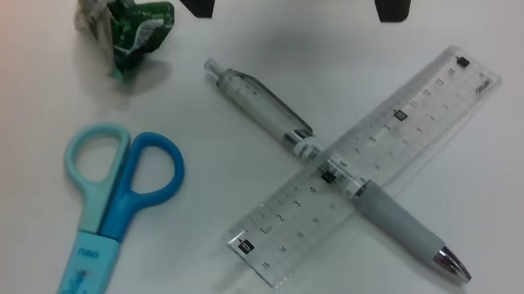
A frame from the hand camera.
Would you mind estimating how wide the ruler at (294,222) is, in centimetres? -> 2.9
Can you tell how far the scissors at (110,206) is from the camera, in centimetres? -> 26.5
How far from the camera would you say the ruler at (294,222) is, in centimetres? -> 25.2
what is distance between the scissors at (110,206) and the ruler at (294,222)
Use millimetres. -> 78
